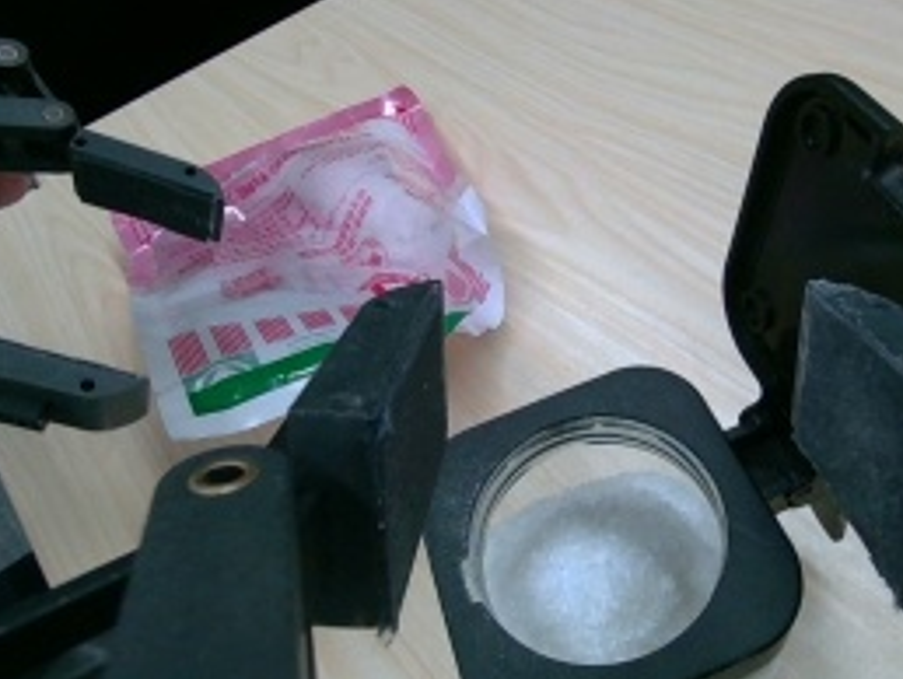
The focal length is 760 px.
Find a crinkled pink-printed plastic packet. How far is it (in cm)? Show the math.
Position in the image: (355, 218)
Endpoints: (139, 335), (474, 194)
Size in the image = sqrt((474 - 139)**2 + (335 - 194)**2) = 363 px
Physical size ~ 13.9 cm
Distance = focal length * physical size / size in the image = 760 * 13.9 / 363 = 29.1 cm
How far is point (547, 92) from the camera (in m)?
0.418
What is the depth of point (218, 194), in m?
0.212
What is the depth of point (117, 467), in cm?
29.4
